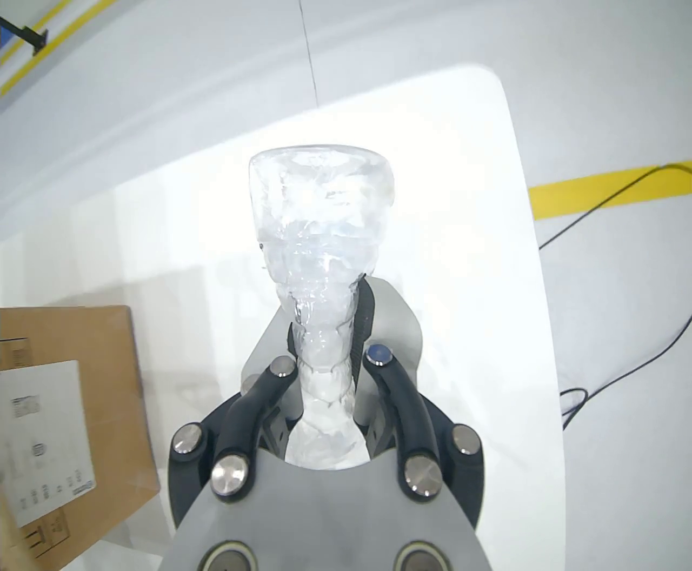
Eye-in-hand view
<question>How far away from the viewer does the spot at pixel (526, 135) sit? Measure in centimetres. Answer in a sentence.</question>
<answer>Looking through the camera, the spot at pixel (526, 135) is about 69.6 centimetres away.</answer>
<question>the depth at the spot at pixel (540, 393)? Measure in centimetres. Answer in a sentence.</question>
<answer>The distance from the camera to the spot at pixel (540, 393) is 19.7 centimetres.</answer>
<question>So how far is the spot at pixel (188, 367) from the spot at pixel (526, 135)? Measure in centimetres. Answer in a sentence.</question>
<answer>The actual distance between the spot at pixel (188, 367) and the spot at pixel (526, 135) is close to 98.9 centimetres.</answer>
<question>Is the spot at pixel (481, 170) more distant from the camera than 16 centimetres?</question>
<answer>Yes</answer>
